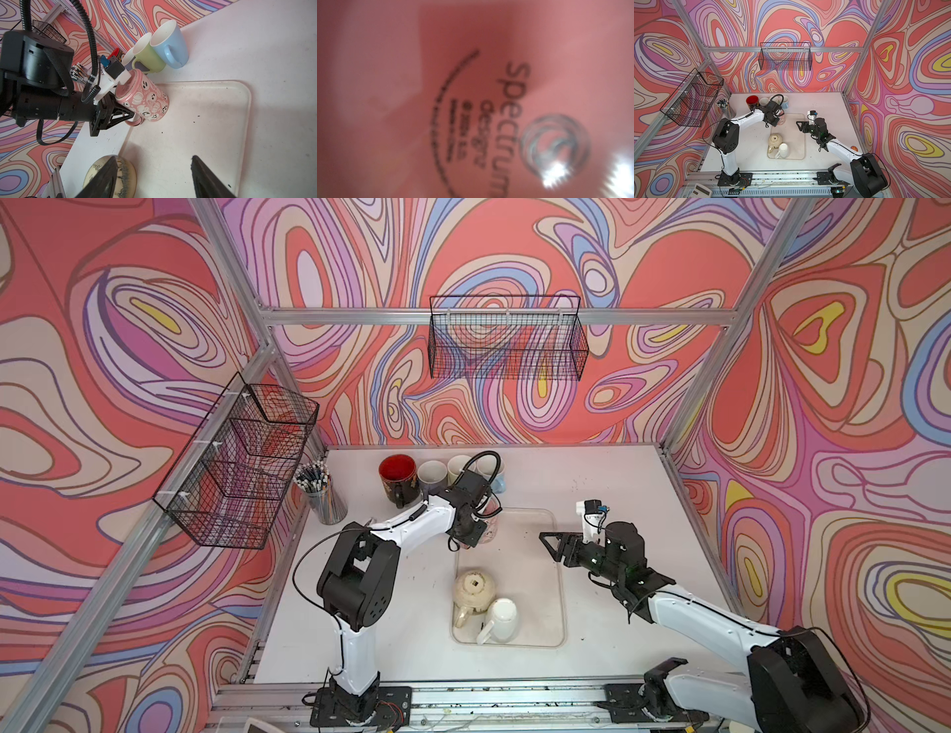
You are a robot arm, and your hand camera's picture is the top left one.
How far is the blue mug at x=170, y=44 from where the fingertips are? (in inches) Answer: 9.9 inches
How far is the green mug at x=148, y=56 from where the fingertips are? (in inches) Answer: 11.8 inches
